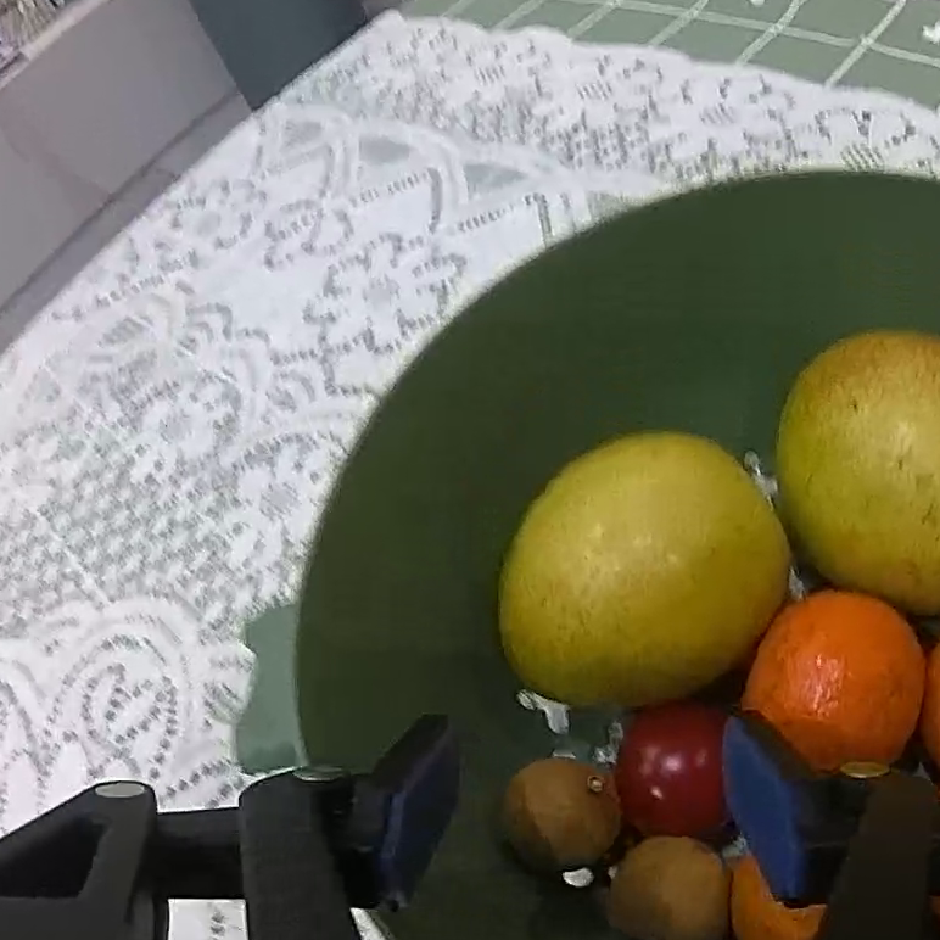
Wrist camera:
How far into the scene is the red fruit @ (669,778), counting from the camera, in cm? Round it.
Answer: The camera is 19 centimeters from the red fruit @ (669,778).
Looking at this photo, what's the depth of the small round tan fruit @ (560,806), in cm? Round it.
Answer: 18 centimeters from the camera.
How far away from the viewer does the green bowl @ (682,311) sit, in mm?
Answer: Depth: 217 millimeters.
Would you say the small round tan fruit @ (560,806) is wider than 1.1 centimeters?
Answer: yes
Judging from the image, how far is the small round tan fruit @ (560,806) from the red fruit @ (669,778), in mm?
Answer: 25 millimeters or so.
